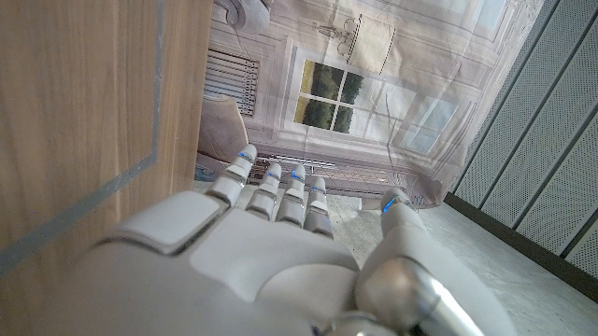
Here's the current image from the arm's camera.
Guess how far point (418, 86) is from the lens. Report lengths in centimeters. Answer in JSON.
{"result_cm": 62.2}
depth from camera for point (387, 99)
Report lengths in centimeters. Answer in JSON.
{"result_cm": 64.6}
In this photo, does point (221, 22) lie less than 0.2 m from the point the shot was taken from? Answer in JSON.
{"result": false}
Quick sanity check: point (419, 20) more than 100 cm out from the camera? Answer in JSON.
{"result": false}
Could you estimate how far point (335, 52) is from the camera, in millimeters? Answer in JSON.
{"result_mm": 573}
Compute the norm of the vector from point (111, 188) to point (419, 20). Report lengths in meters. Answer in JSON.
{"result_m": 0.720}
